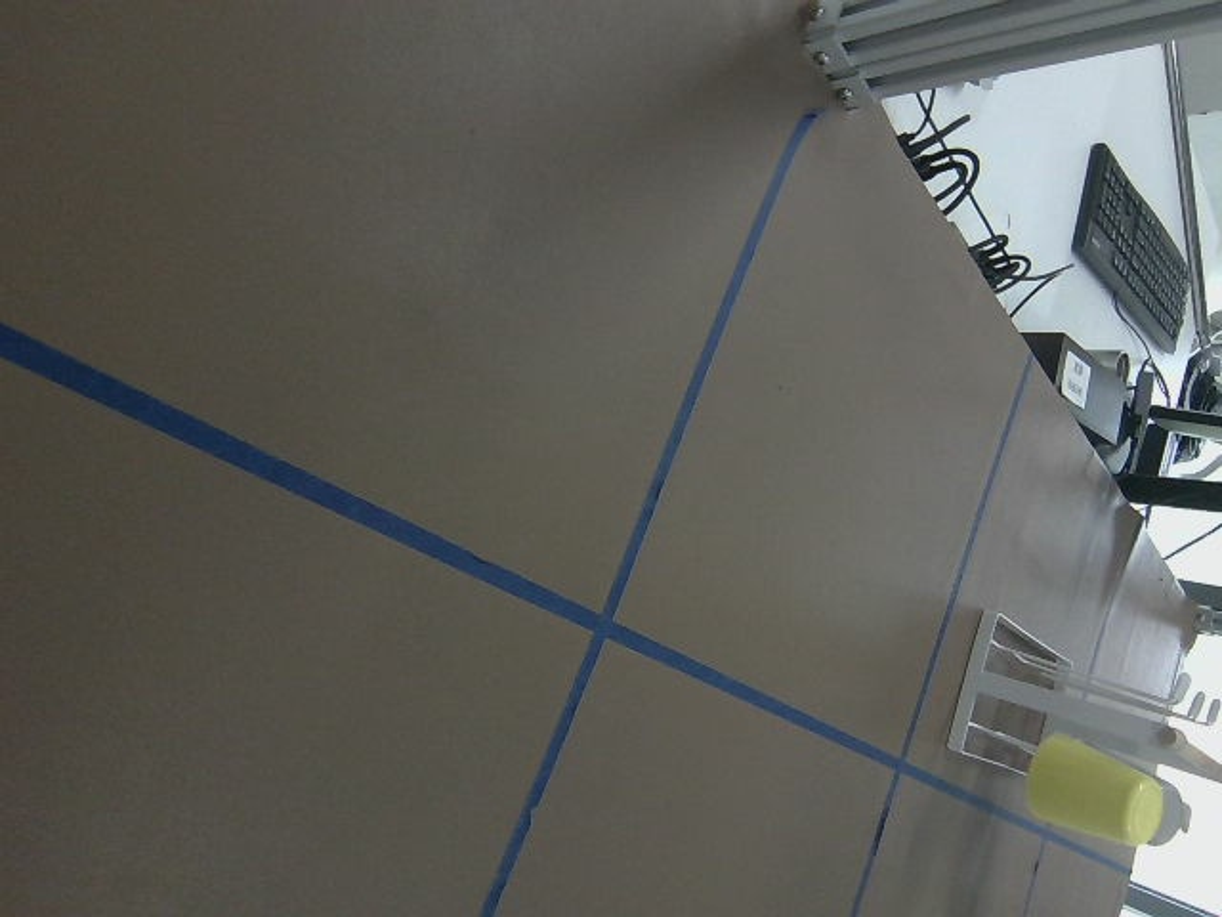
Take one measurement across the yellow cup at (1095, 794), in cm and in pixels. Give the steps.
Real span ≈ 6.7 cm
Edges: (1083, 831), (1108, 755)
Span in the image = sqrt((1108 - 1083)^2 + (831 - 755)^2) = 80 px
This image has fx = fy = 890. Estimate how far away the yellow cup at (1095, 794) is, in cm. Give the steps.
Depth = focal length * real span / span in the image = 890 * 6.7 / 80 = 74.5 cm
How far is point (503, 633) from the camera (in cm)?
44.2
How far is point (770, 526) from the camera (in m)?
0.585
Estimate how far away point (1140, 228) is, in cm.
126.7
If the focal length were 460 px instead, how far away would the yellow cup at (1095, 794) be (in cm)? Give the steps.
Depth = focal length * real span / span in the image = 460 * 6.7 / 80 = 38.5 cm
